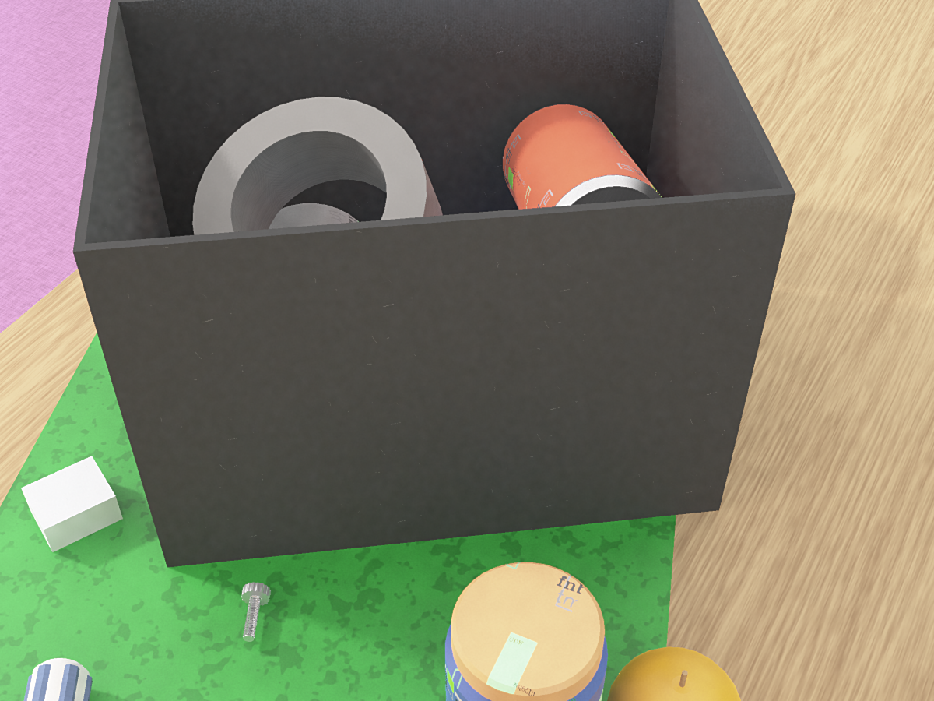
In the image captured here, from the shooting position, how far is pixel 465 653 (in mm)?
495

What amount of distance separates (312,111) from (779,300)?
353mm

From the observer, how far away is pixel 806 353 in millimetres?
763

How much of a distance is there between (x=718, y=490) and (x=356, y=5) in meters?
0.322

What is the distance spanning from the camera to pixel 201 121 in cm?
68.6

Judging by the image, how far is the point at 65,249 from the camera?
69.47 inches

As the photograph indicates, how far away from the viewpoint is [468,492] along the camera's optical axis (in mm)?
637

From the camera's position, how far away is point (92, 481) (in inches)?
26.16

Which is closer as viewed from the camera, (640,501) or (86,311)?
(640,501)

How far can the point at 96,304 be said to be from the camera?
20.25 inches

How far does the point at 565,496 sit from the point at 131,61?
327mm

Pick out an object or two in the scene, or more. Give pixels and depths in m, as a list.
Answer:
- bolt (254,600): 0.624 m
- jar (525,638): 0.500 m

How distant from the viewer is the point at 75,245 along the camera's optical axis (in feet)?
1.626

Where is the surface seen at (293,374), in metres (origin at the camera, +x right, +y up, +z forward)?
(-0.079, -0.011, 0.559)

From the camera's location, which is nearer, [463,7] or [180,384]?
[180,384]

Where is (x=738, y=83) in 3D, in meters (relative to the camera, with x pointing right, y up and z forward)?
(0.128, 0.126, 0.578)

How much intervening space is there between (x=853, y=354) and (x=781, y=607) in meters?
0.199

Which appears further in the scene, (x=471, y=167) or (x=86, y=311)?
(x=86, y=311)
